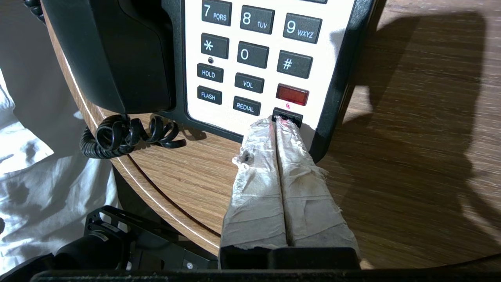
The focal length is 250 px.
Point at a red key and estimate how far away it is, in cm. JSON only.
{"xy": [291, 94], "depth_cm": 10.9}
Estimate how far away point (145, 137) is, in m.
0.148
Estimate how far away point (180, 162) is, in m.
0.198
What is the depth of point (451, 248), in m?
0.138
